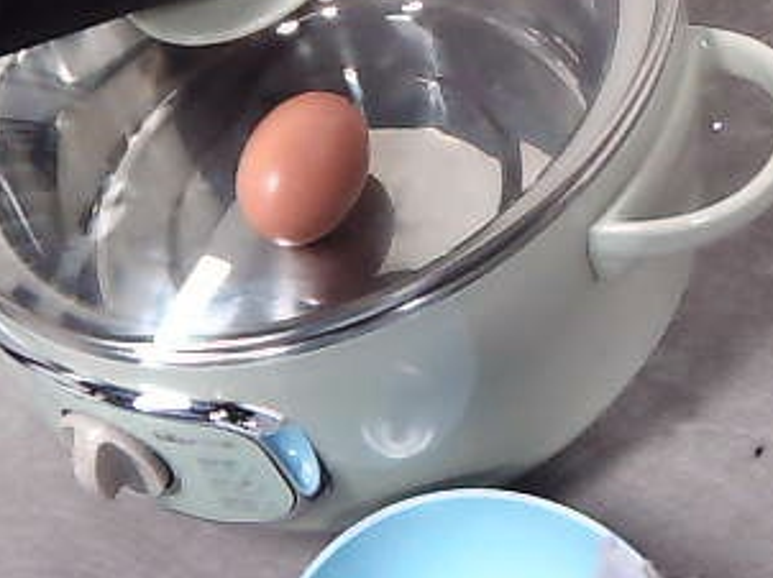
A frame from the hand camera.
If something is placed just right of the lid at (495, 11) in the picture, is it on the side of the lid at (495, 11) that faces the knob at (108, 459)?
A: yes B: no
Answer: B
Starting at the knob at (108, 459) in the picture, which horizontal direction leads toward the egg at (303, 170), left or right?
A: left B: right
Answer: B
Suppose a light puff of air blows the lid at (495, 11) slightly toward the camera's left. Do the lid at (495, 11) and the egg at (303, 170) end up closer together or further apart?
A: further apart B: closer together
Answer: B
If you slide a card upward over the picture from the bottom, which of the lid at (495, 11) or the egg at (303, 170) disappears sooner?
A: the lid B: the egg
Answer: B
